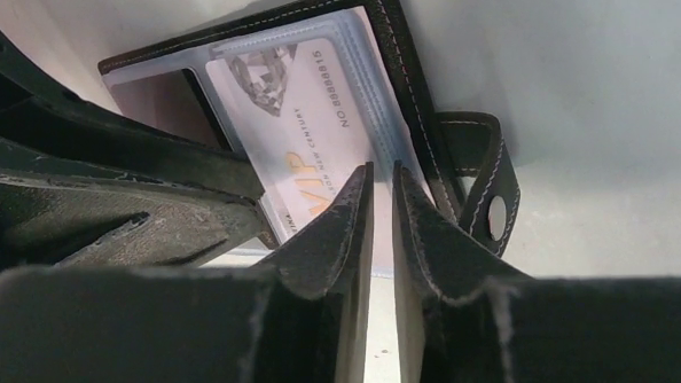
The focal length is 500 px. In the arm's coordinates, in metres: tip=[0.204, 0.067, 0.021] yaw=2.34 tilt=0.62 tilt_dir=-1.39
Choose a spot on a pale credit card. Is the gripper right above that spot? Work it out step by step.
Pale credit card: at (298, 142)
Spot straight below the gripper: (404, 151)
Gap right in the picture ≈ -0.033 m
Gap up in the picture ≈ -0.001 m
Picture right, in the arm's axes = (cos(yaw), sin(yaw)) = (cos(2.34), sin(2.34)) = (-0.696, 0.718)
Picture up, in the arm's axes = (-sin(yaw), cos(yaw)) = (-0.718, -0.696)
Move = gap right * picture right + gap up * picture up = -0.033 * (-0.696, 0.718) + (-0.001) * (-0.718, -0.696) = (0.024, -0.023) m
New position = tip + move = (0.204, 0.067) + (0.024, -0.023) = (0.228, 0.044) m
Distance to move = sqrt(0.024^2 + (-0.023)^2) = 0.033 m
Lined up (within 0.02 m)? 0.033 >= 0.02, so no
